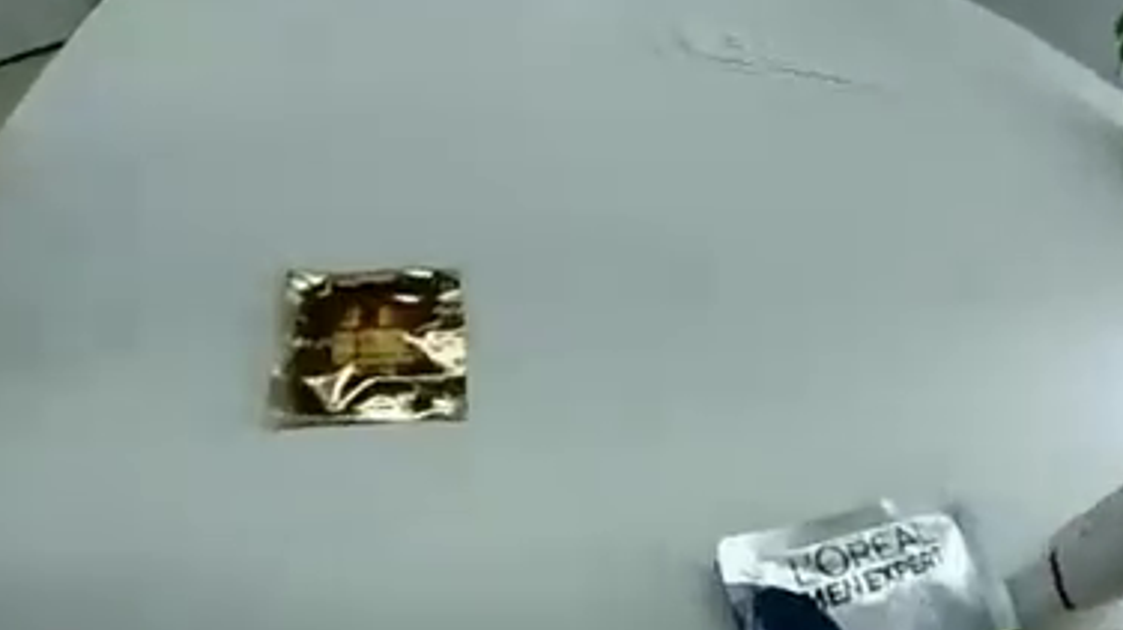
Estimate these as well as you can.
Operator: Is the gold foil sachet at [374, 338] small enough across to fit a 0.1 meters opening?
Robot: yes
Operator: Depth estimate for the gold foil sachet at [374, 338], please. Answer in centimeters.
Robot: 20.6 centimeters
